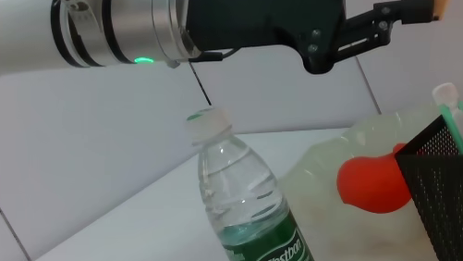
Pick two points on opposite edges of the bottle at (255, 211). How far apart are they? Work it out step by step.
True size: about 5.7 cm
Endpoints: (215, 231), (284, 198)
Size in pixels = sqrt((284 - 215)^2 + (231 - 198)^2) = 76 px
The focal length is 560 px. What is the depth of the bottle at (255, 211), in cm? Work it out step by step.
Distance from the camera = focal length * true size / size in pixels = 560 * 5.7 / 76 = 42.0 cm
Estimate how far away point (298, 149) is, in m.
0.824
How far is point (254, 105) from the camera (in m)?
0.987
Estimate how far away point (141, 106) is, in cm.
101.0
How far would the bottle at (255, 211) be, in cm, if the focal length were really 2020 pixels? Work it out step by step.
Distance from the camera = focal length * true size / size in pixels = 2020 * 5.7 / 76 = 151.5 cm
